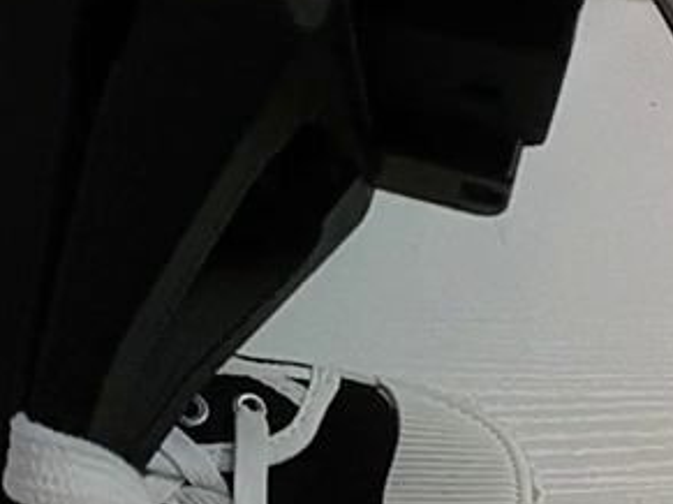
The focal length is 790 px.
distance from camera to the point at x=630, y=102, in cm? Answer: Around 39.0cm
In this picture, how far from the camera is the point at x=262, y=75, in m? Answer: Around 0.080m
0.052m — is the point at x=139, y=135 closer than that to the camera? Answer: No
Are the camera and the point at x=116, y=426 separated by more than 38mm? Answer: Yes
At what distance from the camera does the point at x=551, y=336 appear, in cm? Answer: Around 28.3cm
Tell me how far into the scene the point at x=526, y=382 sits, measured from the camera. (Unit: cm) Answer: Around 26.8cm
